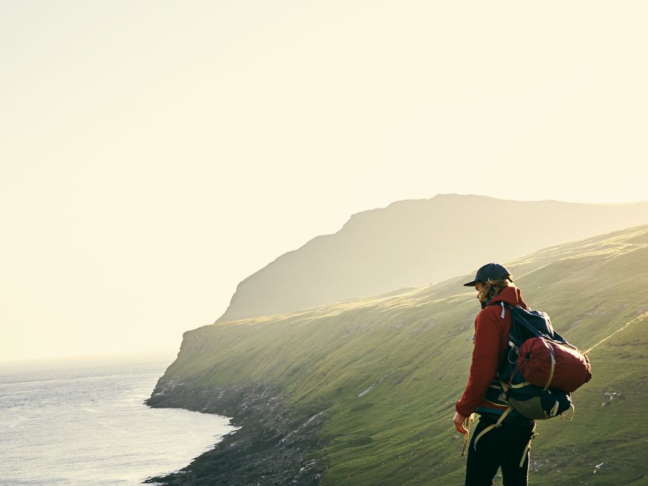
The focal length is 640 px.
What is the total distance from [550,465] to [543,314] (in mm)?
47935

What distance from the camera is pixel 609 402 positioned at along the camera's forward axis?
53057 millimetres

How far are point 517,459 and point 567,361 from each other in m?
1.60

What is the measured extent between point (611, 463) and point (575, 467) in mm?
3078

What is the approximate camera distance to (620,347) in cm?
5882

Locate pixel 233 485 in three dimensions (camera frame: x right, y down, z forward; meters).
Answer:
(-10.94, 30.41, 79.73)

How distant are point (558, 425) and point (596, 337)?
2050 centimetres

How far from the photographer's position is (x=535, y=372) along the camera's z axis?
7916 millimetres

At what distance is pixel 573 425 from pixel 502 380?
2024 inches

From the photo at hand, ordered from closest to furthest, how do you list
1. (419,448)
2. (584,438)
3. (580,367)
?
1. (580,367)
2. (584,438)
3. (419,448)

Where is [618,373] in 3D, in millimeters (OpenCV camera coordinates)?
(27000, 12085, 55153)

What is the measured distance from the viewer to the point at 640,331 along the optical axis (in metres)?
59.6

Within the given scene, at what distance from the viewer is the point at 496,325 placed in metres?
8.51

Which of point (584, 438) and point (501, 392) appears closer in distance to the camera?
point (501, 392)

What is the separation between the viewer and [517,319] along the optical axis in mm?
8609

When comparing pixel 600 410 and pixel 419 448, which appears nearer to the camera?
pixel 600 410

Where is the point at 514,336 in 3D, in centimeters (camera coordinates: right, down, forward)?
(266, 131, 853)

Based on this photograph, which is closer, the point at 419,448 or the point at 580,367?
the point at 580,367

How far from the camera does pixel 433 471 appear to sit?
61427 millimetres

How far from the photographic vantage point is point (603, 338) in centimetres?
6890

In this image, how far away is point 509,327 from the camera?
855cm

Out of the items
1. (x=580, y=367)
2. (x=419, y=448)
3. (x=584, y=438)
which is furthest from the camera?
(x=419, y=448)

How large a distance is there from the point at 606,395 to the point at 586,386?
257 inches
